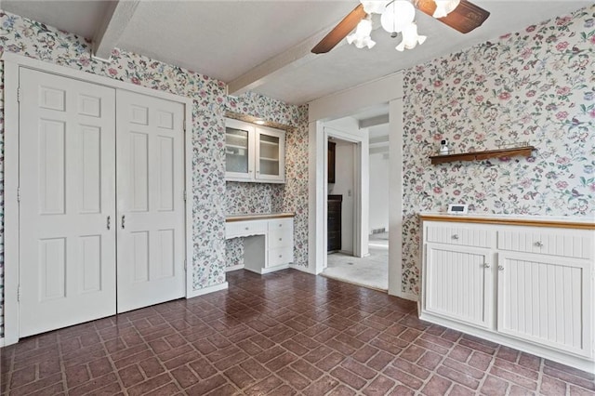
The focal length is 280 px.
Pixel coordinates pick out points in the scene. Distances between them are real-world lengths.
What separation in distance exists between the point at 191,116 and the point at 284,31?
1.43m

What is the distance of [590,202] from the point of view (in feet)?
6.93

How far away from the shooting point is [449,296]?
8.07 ft

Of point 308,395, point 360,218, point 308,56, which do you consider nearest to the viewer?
point 308,395

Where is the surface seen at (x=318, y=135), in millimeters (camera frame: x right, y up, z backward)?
(307, 922, -4188)

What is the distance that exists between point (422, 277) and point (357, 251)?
261 centimetres

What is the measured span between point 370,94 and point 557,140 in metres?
1.85

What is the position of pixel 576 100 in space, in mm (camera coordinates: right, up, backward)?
(2131, 741, -2174)

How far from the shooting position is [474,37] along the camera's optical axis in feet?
8.26

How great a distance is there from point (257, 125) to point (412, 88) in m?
2.20

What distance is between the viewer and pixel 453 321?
8.01 ft

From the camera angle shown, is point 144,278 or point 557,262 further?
point 144,278

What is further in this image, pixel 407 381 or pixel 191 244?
pixel 191 244

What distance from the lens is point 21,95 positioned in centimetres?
224

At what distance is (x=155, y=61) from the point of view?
2.93 m

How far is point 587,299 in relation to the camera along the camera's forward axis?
1860 millimetres

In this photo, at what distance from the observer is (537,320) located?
6.67ft

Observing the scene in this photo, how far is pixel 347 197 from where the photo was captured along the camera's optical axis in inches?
219

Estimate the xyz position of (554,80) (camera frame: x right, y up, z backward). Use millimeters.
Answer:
(2042, 934, -2264)

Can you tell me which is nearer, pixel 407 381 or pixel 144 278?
pixel 407 381

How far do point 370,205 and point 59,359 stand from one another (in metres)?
7.19

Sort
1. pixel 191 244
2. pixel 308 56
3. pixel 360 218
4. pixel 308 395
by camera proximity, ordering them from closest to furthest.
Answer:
pixel 308 395
pixel 308 56
pixel 191 244
pixel 360 218

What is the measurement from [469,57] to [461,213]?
57.8 inches
